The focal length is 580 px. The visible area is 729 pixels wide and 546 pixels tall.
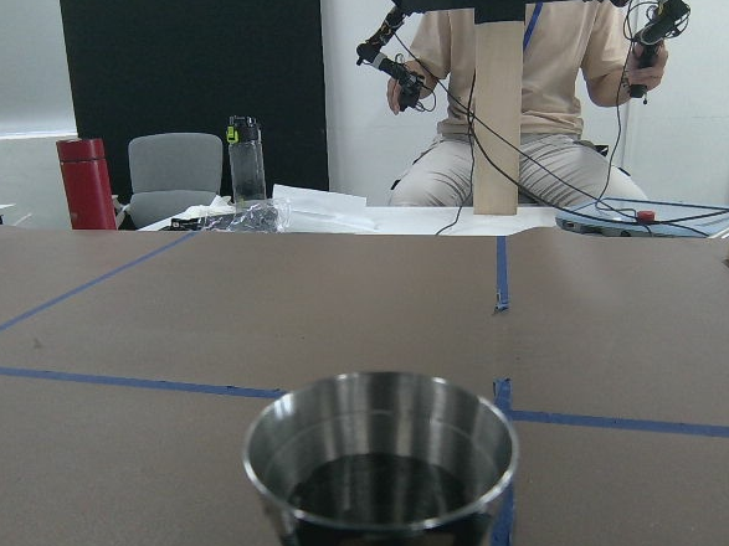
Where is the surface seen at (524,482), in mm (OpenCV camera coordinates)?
(74, 96, 266)

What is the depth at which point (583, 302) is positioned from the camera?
0.476 metres

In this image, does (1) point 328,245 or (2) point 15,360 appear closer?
(2) point 15,360

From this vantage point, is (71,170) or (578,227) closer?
(71,170)

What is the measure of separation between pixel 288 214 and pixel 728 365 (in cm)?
82.1

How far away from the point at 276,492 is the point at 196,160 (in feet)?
8.302

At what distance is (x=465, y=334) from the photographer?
16.81 inches

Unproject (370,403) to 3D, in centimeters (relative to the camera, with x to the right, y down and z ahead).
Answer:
(0.1, 2.8, 12.1)

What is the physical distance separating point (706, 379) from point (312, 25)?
7.667 feet

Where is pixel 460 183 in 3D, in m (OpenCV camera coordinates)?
(0.243, -0.229, 1.473)

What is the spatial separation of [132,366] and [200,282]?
182 millimetres

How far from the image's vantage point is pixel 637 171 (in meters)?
2.447

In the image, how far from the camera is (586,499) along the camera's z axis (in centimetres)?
25.3

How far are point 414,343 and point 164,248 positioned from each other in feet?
1.349

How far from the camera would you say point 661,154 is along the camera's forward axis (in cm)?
241.1

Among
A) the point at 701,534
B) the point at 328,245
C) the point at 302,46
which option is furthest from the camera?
the point at 302,46

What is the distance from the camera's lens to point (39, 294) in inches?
21.71

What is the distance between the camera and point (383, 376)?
12.2cm

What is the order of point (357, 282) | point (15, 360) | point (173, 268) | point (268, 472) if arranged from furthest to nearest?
point (173, 268) > point (357, 282) > point (15, 360) > point (268, 472)

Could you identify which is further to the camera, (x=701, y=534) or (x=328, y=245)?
(x=328, y=245)

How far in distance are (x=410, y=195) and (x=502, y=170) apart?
0.279 metres

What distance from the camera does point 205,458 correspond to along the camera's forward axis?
292 mm

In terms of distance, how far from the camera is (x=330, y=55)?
2.501 m
